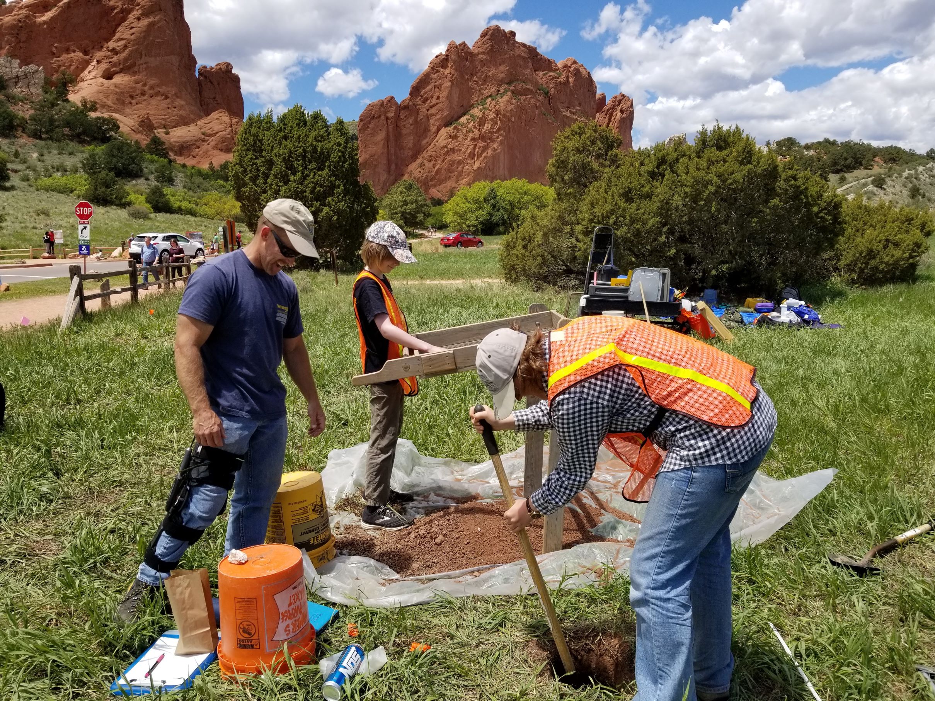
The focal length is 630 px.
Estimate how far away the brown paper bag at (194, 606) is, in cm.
254.1
